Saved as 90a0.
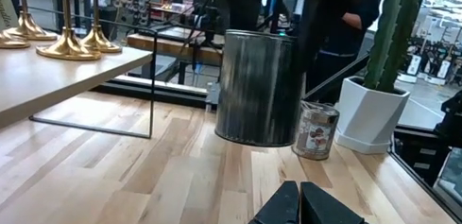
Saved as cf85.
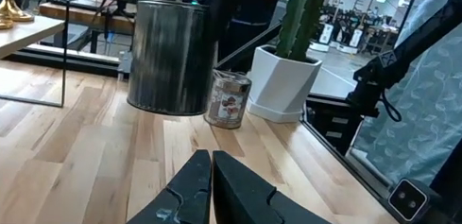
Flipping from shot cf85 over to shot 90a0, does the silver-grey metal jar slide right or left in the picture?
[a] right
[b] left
[a]
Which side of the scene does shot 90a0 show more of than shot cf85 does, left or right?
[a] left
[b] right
[a]
